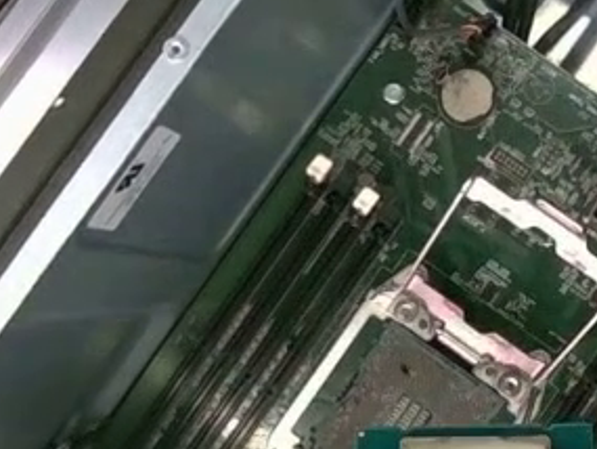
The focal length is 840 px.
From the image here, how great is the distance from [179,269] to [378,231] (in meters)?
0.070

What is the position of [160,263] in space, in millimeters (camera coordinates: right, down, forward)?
(-42, 12, 271)

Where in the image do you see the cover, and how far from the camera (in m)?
(551,229), 0.255 m

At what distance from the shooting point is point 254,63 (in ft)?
0.761

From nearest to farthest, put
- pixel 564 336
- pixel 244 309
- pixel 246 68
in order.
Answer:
pixel 246 68
pixel 564 336
pixel 244 309

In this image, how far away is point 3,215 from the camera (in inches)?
6.92

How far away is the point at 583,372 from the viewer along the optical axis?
0.293m

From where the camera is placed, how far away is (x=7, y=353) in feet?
0.717

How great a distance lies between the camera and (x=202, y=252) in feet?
0.996

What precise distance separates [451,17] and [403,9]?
0.103ft

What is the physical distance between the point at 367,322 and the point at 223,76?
0.124 m

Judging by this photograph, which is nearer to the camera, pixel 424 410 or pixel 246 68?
pixel 246 68

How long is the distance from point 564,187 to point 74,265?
17.7 centimetres

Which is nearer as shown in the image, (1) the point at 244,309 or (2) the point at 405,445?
(2) the point at 405,445

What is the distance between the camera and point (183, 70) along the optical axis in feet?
0.569

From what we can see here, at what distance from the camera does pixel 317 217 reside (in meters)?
0.312

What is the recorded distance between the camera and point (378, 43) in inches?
12.55

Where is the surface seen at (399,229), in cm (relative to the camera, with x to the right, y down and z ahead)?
(3.8, 0.2, 31.1)
